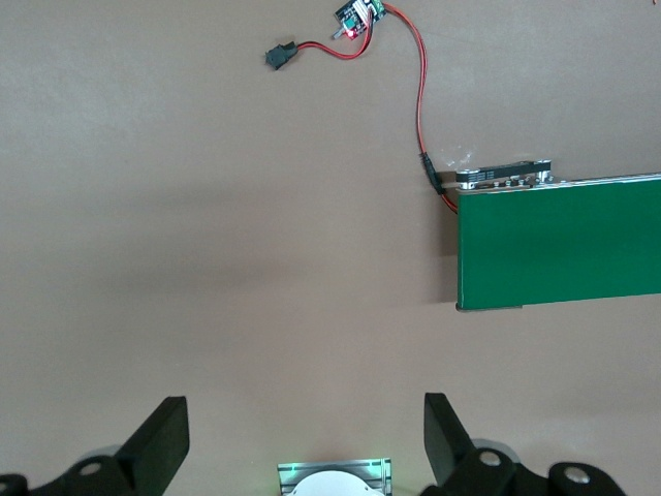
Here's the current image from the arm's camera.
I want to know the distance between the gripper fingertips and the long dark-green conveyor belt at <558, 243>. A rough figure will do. 43 cm
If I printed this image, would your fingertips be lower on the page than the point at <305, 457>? no
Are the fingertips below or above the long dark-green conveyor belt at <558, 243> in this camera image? below
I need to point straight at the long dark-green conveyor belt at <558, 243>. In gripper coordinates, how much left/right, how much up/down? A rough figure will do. right by 28 cm; up by 5 cm
